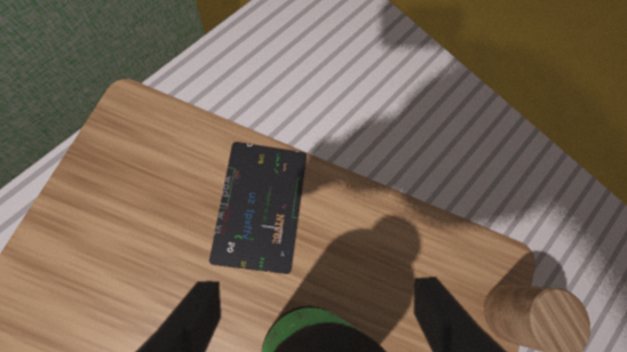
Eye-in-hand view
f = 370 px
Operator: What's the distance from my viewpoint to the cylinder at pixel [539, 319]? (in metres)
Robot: 0.207 m
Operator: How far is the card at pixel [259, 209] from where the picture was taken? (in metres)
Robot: 0.253 m
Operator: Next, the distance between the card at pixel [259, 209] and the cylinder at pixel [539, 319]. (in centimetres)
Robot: 18.0 cm
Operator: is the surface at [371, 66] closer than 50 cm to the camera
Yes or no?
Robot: yes
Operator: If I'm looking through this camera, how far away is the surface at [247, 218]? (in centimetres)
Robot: 25.1 cm
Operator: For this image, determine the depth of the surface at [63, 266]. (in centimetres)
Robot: 23.1 cm
